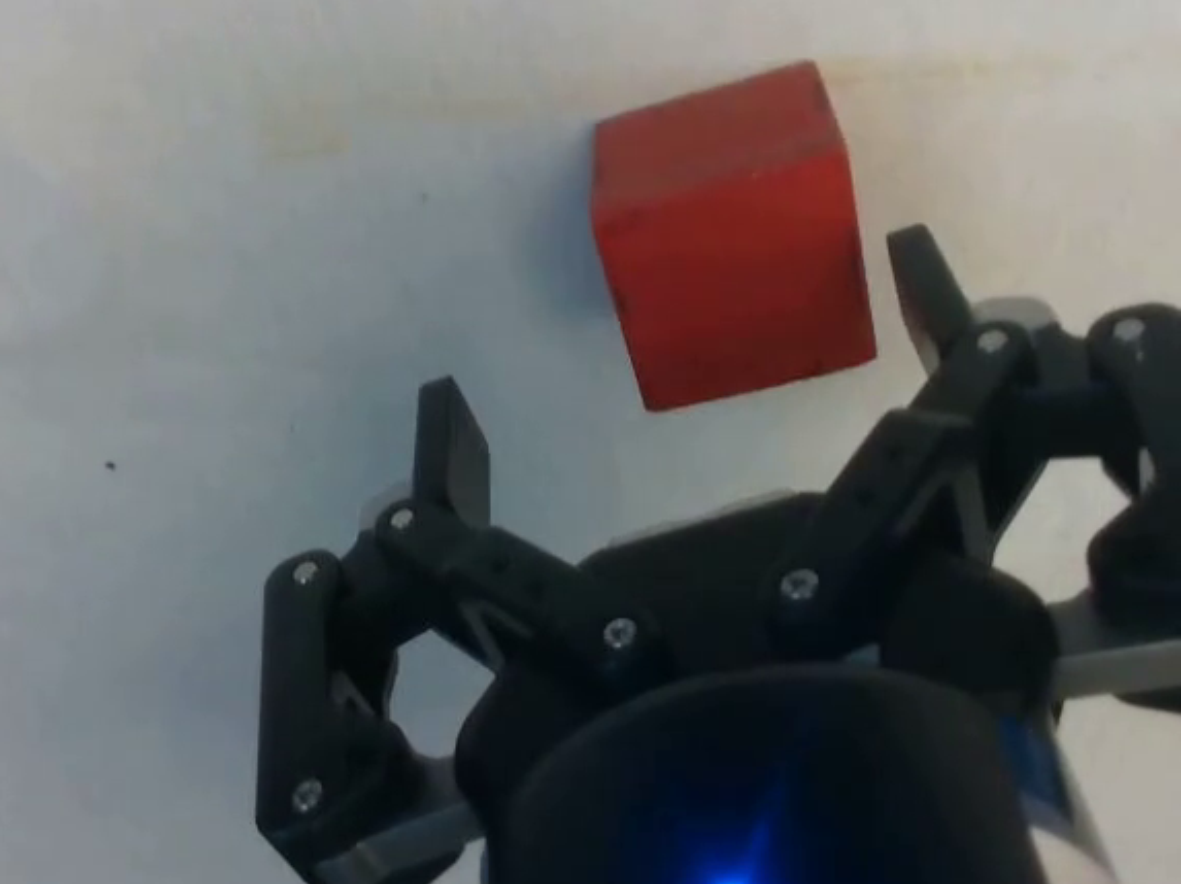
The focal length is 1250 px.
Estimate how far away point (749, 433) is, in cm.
32.9
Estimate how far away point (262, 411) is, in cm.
33.6
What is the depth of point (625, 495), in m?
0.345
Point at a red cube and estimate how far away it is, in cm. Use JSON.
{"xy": [720, 202], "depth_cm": 23.5}
